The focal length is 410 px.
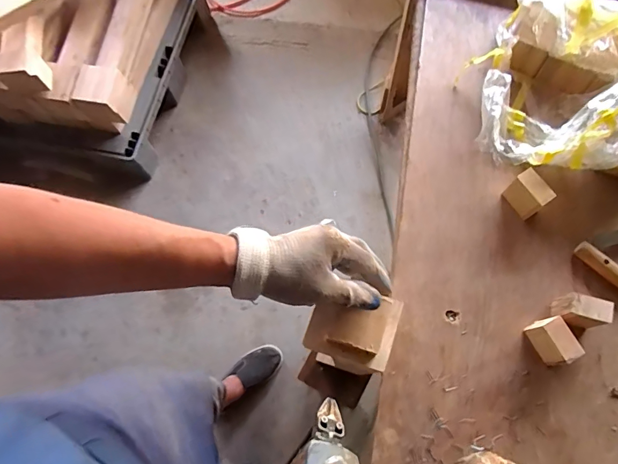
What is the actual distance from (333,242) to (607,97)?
0.502 m

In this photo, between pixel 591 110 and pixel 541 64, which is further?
pixel 541 64

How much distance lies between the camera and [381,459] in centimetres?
53.2

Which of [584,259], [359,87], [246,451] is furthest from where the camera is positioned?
[359,87]

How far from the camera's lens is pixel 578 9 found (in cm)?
66.7

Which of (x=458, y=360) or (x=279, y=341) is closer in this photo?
(x=458, y=360)

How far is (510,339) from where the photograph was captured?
1.913 feet

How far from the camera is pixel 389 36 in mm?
1610

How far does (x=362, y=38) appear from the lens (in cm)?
165.6

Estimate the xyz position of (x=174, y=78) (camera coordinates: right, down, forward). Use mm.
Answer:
(-483, -555, 1607)

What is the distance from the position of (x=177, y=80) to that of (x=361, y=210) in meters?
0.842

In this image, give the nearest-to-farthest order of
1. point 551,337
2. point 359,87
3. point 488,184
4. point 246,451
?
point 551,337 → point 488,184 → point 246,451 → point 359,87

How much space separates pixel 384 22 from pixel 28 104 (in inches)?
55.42

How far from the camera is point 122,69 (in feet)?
4.442

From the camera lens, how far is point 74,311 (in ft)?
4.813

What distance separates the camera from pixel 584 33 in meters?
0.656

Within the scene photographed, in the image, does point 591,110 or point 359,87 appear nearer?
point 591,110

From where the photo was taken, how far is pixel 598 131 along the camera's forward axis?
60.6cm

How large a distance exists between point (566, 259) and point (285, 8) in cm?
170.2

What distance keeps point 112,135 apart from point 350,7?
3.802ft

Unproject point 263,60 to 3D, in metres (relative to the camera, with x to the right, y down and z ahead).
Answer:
(-0.172, -0.670, 1.705)

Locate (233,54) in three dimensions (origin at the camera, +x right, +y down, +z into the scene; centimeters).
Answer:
(-29.0, -69.7, 172.2)

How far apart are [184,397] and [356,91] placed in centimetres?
128.6
